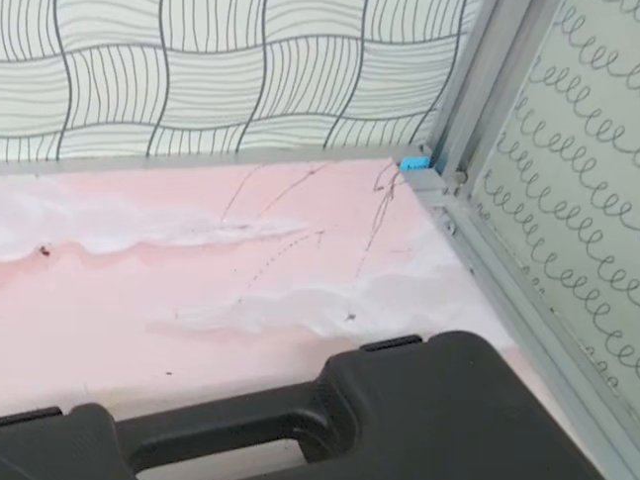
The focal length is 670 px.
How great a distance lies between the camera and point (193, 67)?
468 mm

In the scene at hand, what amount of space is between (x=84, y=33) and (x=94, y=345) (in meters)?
0.203

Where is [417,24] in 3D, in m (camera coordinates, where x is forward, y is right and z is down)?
(0.519, 0.056, -0.136)

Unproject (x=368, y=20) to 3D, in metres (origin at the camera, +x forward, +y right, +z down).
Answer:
(0.501, 0.025, -0.137)

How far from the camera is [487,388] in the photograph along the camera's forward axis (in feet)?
0.960

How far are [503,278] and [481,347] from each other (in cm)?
18.1

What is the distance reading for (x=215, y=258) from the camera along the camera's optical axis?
0.408 m

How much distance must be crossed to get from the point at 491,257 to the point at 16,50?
0.332 metres

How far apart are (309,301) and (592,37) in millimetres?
229

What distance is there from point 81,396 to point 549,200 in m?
0.342

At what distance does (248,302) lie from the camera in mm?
387

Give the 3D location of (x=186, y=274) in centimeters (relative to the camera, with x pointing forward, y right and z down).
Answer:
(39.2, -7.7, 1.8)

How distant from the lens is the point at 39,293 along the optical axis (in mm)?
350

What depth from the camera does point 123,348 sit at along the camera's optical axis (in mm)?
338

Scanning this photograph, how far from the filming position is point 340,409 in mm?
279

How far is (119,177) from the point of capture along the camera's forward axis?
0.443 meters

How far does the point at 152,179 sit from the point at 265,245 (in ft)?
0.298

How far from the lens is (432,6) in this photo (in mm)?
515
